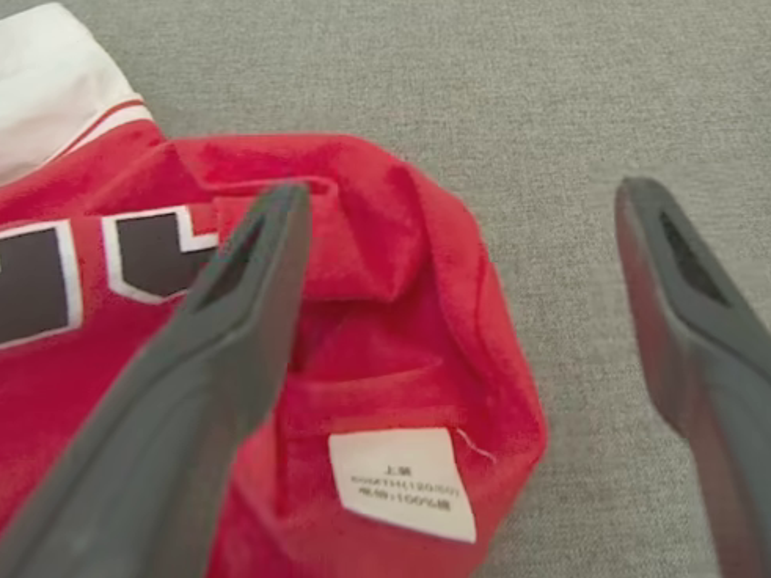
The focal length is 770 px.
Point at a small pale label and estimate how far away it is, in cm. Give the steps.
Position in the image: (401, 487)
Edges: (338, 493), (462, 483)
Span in pixels = sqrt((462 - 338)**2 + (493 - 483)**2) = 124 px
True span ~ 2.5 cm
Depth = focal length * true span / span in pixels = 770 * 2.5 / 124 = 15.5 cm
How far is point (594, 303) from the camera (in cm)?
23.0
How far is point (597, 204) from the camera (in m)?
0.25
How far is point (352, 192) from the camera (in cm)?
18.7
